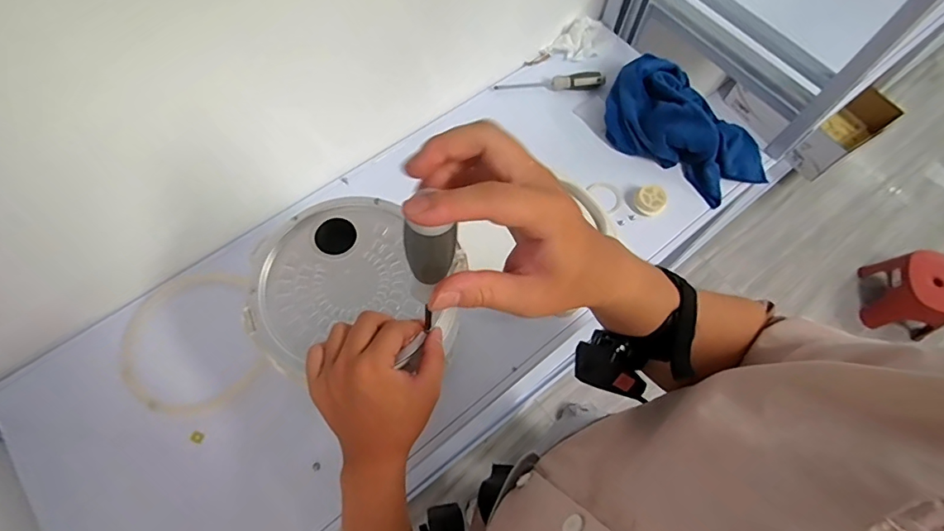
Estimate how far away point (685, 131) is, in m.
0.710
